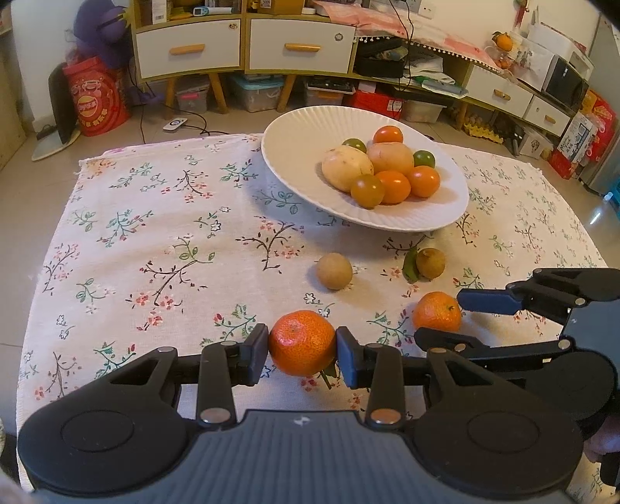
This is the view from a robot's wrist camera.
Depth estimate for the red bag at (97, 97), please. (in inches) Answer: About 30.3 inches.
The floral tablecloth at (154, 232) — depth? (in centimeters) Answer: Roughly 22.2 centimeters from the viewpoint.
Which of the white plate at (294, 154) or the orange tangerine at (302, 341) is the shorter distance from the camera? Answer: I'd say the orange tangerine.
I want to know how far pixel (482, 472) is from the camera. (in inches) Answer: About 1.4 inches.
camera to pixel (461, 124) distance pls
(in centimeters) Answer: Approximately 117.0 centimeters.
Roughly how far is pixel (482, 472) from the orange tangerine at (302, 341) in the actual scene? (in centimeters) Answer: approx 10.8 centimeters
